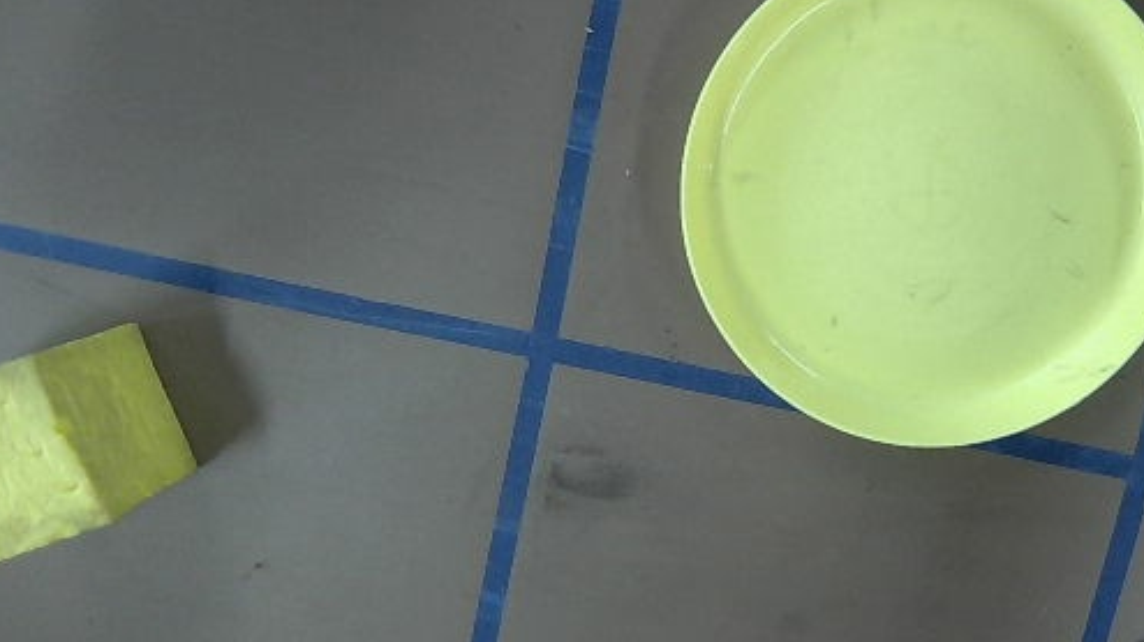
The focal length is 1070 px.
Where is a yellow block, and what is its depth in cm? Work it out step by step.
Pixel: (79, 437)
Endpoints: (31, 357), (89, 527)
Apparent span = √((89 - 31)² + (527 - 357)²) = 180 px
Real span ≈ 6.0 cm
Depth = focal length × real span / apparent span = 1070 × 6.0 / 180 = 35.7 cm
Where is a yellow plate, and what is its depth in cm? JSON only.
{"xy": [937, 195], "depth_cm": 39.4}
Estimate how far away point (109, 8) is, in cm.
38.6
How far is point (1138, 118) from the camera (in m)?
0.385
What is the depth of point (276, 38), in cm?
38.8
